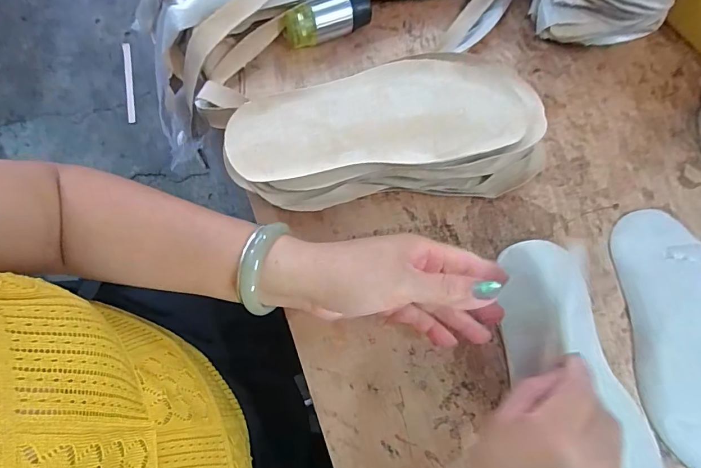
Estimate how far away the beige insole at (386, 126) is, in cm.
34.4
